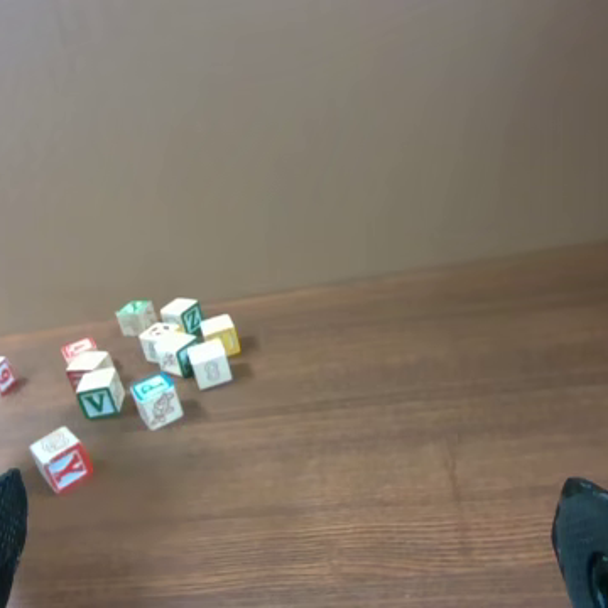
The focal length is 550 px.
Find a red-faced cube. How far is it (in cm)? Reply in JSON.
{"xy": [61, 456], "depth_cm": 38.4}
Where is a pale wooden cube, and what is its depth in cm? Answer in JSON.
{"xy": [154, 396], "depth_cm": 43.2}
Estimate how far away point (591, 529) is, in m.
0.083
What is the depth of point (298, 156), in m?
0.577
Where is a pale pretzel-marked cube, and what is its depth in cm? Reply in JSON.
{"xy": [218, 328], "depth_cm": 51.5}
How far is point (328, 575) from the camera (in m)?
0.290
